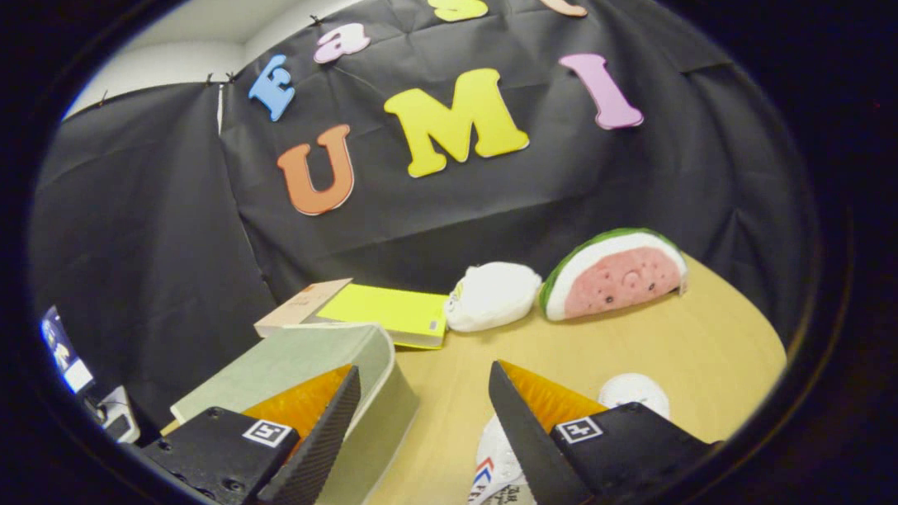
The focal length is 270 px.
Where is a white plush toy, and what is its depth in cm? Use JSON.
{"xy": [492, 297], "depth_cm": 44.4}
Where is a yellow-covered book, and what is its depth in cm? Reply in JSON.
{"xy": [385, 311], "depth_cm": 51.1}
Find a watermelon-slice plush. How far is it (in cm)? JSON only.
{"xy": [616, 276], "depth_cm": 35.4}
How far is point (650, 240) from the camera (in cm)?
33.1
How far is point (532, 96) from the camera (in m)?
0.573
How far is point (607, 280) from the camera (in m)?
0.363
